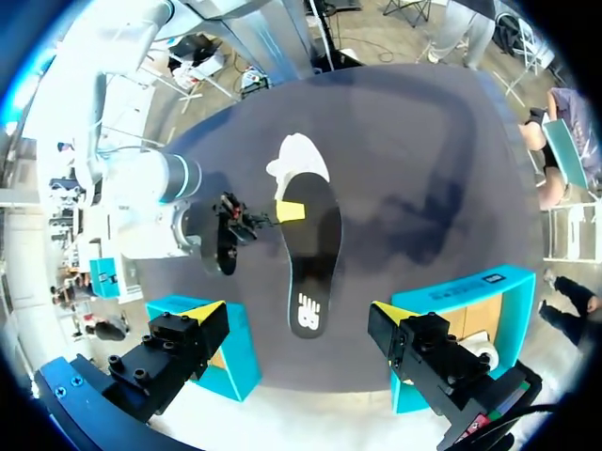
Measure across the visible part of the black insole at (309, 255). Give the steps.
Real size ~ 6.4 cm
Edges: (290, 255), (337, 255)
Size in pixels = 337 - 290 = 47 px
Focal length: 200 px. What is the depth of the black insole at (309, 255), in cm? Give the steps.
Distance = focal length * real size / size in pixels = 200 * 6.4 / 47 = 27.2 cm
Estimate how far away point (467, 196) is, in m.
0.361
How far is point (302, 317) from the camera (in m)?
0.273
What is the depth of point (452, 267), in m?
0.375
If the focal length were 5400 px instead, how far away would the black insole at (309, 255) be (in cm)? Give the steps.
Distance = focal length * real size / size in pixels = 5400 * 6.4 / 47 = 735.3 cm
